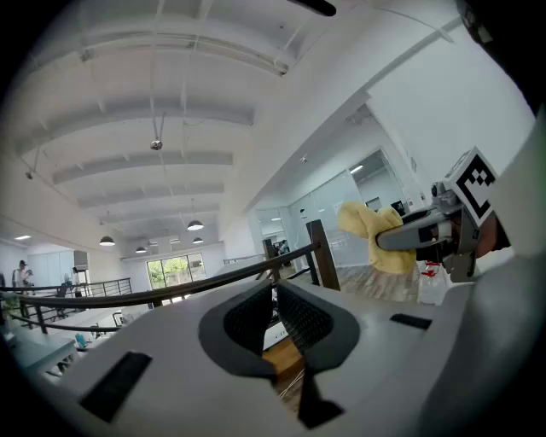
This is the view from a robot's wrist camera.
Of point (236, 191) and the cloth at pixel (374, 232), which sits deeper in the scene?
Point (236, 191) is further away.
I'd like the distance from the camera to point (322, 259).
Point (322, 259) sits about 1.45 metres away.
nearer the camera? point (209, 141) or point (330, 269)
Point (330, 269) is closest.
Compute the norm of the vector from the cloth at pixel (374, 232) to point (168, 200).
About 5.28 metres apart.
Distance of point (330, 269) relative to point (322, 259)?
Around 0.16 metres.
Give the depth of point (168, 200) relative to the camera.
Maybe 3.75 metres.
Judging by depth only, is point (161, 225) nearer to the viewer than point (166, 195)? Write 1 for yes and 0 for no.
0
